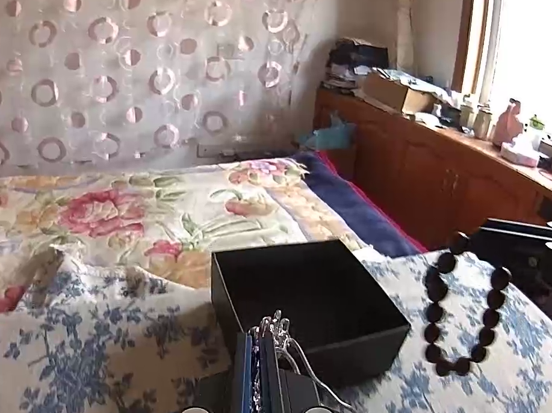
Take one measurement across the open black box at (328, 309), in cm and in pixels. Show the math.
True size ≈ 17.4 cm
Edge pixels: (212, 255), (401, 344)
Size in pixels = sqrt((401 - 212)^2 + (344 - 255)^2) = 209 px
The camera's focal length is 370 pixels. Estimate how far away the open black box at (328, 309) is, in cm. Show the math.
Depth = focal length * true size / size in pixels = 370 * 17.4 / 209 = 30.8 cm
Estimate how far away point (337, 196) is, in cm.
127.0
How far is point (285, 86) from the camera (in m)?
2.05
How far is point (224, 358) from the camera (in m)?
0.29
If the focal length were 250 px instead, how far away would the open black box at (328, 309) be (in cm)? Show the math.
Depth = focal length * true size / size in pixels = 250 * 17.4 / 209 = 20.8 cm
